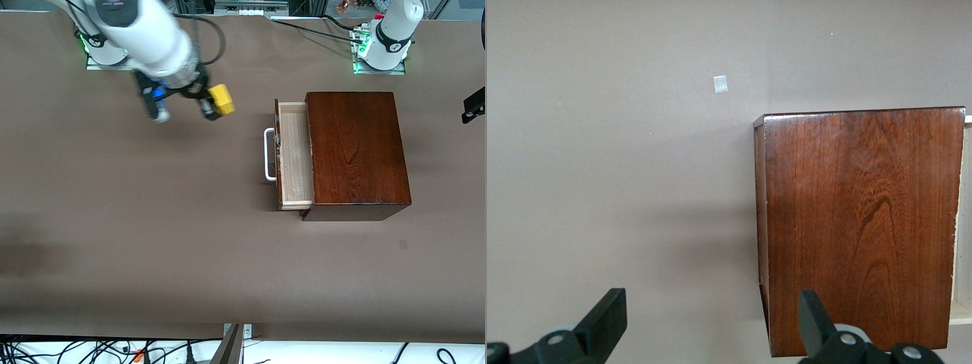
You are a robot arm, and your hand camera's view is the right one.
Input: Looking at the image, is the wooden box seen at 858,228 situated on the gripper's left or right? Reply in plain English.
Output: The wooden box seen at 858,228 is positioned to the gripper's right.
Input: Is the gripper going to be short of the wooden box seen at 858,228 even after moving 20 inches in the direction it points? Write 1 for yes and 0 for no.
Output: 0
